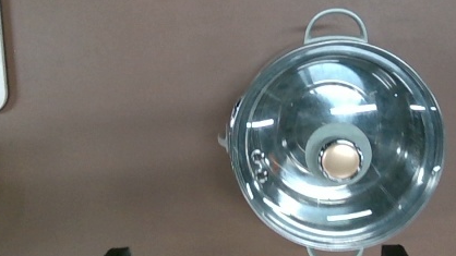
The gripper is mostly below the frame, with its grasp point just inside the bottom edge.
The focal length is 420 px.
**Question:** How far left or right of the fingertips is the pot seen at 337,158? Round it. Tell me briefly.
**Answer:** It comes to 7 cm to the right.

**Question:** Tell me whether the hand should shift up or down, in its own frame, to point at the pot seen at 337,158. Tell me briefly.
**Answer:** Shift down.

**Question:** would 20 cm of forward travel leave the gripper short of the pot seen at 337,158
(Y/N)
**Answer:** Y

